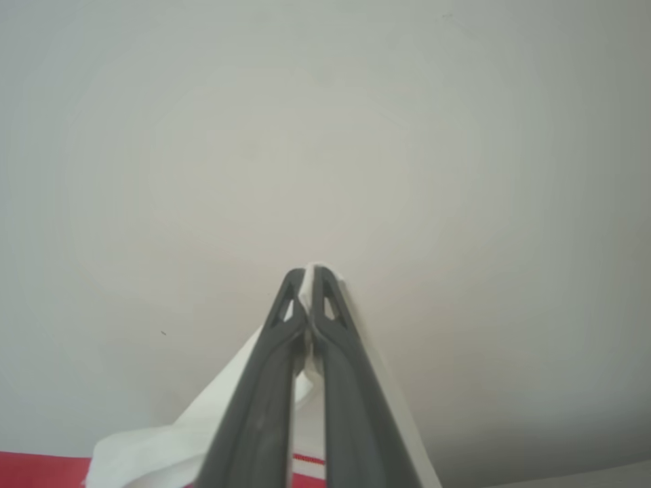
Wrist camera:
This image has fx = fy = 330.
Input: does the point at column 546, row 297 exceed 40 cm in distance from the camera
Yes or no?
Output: No.
